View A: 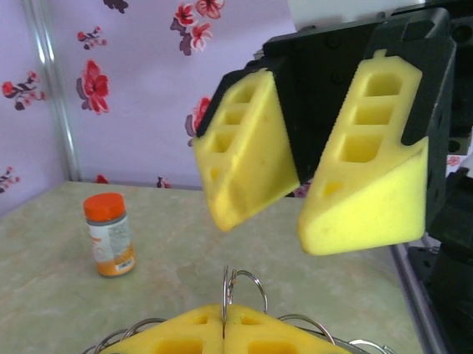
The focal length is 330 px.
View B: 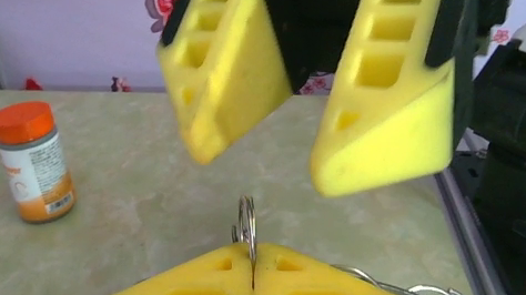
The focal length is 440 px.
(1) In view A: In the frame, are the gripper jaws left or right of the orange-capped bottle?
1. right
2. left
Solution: 1
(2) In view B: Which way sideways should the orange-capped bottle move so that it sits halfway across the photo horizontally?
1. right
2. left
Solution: 1
